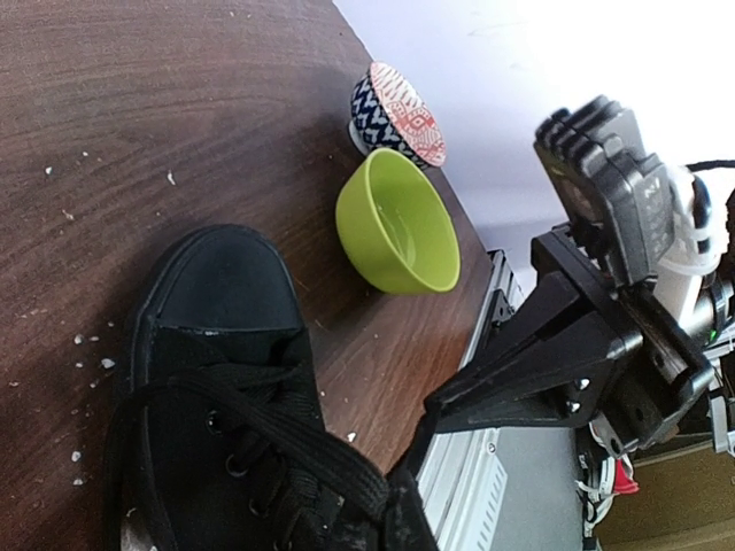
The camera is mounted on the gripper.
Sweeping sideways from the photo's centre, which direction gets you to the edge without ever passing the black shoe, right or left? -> Right.
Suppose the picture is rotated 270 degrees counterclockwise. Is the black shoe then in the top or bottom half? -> Top.
